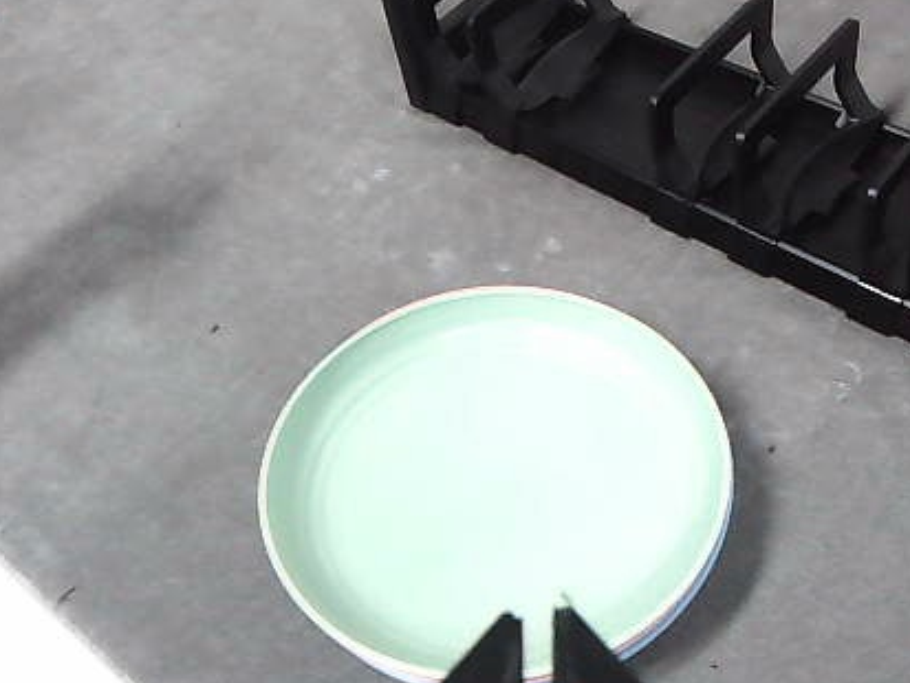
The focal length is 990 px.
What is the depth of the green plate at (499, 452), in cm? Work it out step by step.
Physical span ≈ 20.2 cm
Opposite edges: (261, 478), (730, 497)
Apparent span = √((730 - 261)² + (497 - 478)²) = 469 px
Distance from the camera = focal length × physical span / apparent span = 990 × 20.2 / 469 = 42.6 cm
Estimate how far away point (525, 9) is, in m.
0.582
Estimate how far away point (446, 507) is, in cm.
45.0
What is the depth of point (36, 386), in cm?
53.1
